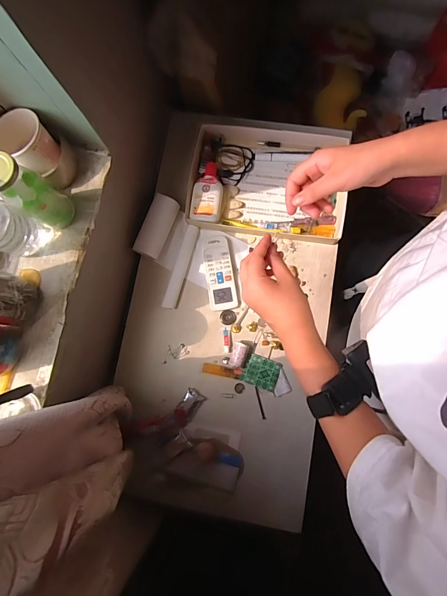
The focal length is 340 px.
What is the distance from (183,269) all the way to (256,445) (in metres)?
0.365

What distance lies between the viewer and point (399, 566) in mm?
274

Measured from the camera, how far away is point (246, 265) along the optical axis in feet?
1.415

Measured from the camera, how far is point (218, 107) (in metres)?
0.725

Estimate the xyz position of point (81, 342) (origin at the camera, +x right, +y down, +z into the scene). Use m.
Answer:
(-0.270, 0.084, 0.648)

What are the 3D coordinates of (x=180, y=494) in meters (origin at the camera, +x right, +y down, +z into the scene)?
(-0.078, 0.356, 0.627)

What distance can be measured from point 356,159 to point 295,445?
1.613ft

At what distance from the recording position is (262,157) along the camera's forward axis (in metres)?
0.707

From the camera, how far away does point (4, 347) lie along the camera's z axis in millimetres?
483

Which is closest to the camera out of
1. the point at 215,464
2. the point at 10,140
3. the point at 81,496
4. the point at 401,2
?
the point at 81,496

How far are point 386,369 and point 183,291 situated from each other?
0.442 meters

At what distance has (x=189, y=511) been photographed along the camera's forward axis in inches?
24.59

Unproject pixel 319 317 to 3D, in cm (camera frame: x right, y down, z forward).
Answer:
(18.6, 3.7, 65.6)

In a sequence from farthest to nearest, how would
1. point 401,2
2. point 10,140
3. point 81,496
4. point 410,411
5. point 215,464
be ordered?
point 401,2 → point 215,464 → point 10,140 → point 81,496 → point 410,411

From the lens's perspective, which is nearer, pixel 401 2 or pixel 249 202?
pixel 249 202

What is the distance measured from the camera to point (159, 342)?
2.222 feet

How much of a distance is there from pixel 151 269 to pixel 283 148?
375 mm

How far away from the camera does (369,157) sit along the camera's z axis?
1.151 ft

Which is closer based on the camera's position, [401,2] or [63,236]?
[63,236]

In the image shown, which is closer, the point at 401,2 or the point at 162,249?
the point at 162,249

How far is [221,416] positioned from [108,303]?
1.015 ft

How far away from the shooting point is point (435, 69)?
3.199 feet

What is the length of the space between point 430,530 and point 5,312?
0.511 meters
